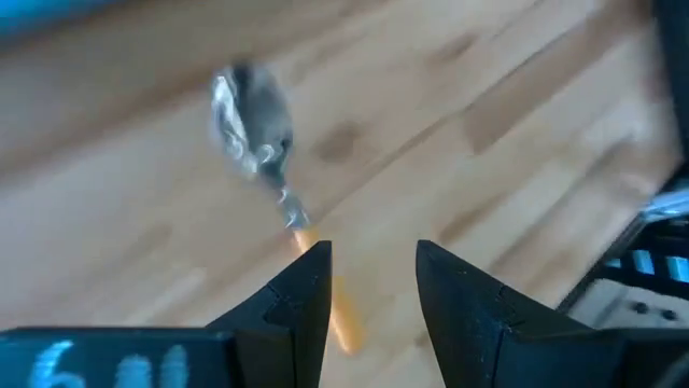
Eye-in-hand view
Give me the range from the camera to the point at x=268, y=86. Round it.
20 cm.
What distance separates the point at x=251, y=189 from the camera? Round it.
20 cm.
How far back from the lens is the point at x=266, y=185? Round it.
21 cm.
Depth estimate for the point at x=149, y=215, please. Round it.
18 cm.
Find the depth of the point at x=546, y=158. Round it.
33 cm.
depth from camera for the point at x=127, y=218
Round it.
18 cm.
Does the gap between the lens and the point at x=124, y=191 exceed 7 cm? True or false?
True.
